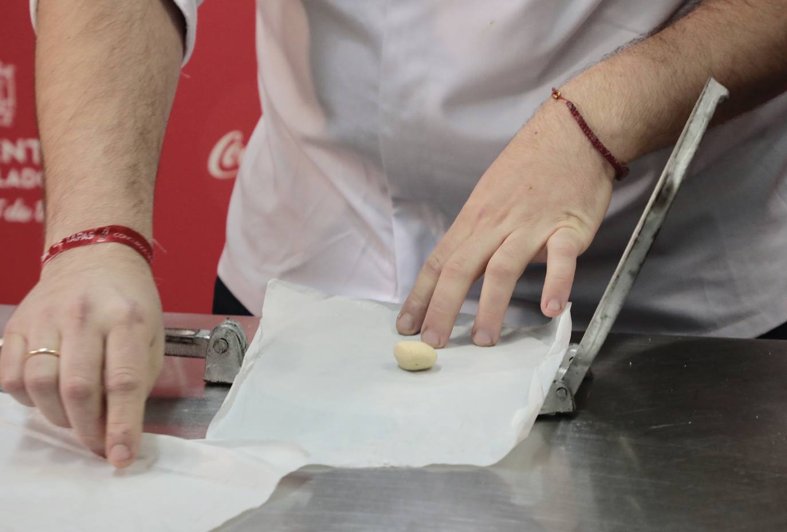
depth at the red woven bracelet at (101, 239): 790 mm
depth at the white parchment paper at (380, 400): 760 mm
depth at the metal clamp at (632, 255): 761 mm
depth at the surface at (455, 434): 719 mm
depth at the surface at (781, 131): 992 mm
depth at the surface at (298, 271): 1130 mm
